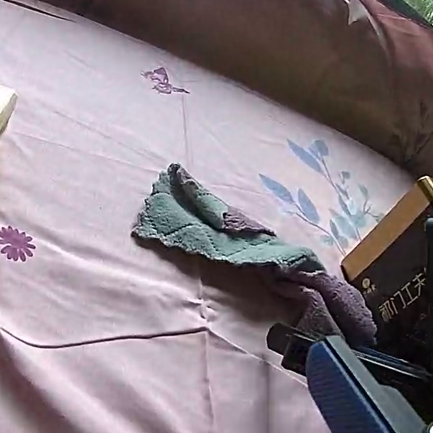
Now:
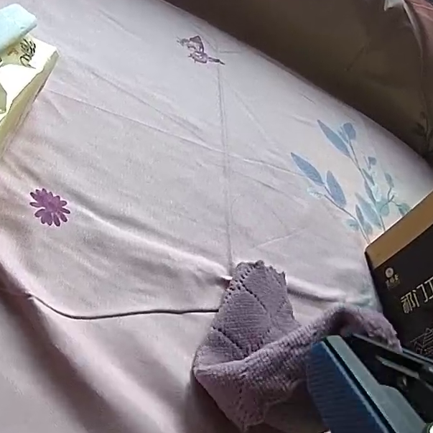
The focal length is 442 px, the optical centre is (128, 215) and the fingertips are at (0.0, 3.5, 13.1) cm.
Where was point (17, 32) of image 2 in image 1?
out of view
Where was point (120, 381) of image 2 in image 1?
[88, 406]
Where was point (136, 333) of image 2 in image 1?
[103, 359]
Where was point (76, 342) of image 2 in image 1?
[43, 371]
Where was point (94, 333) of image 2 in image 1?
[61, 361]
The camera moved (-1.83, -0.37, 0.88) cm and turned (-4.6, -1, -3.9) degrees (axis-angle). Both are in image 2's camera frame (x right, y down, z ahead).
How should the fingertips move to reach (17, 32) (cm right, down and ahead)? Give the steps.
Same point in image 1: out of view, so can't triangulate
Estimated depth ~ 23.1 cm
Right of the camera ~ -6.3 cm
Down from the camera ~ -10.4 cm
From the fingertips = (right, down, depth) - fingertips = (-6.3, -10.4, 23.1) - (0.0, 3.5, 13.1) = (-6.3, -13.9, 10.0) cm
Would the fingertips close on that exact spot? no
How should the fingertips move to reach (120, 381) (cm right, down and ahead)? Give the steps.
Same point in image 1: (88, 406)
Lens distortion: too large to triangulate
Estimated depth ~ 20.5 cm
Right of the camera ~ -0.4 cm
Down from the camera ~ 8.1 cm
From the fingertips = (right, down, depth) - fingertips = (-0.4, 8.1, 20.5) - (0.0, 3.5, 13.1) = (-0.4, 4.6, 7.4) cm
Would the fingertips close on that exact spot? no
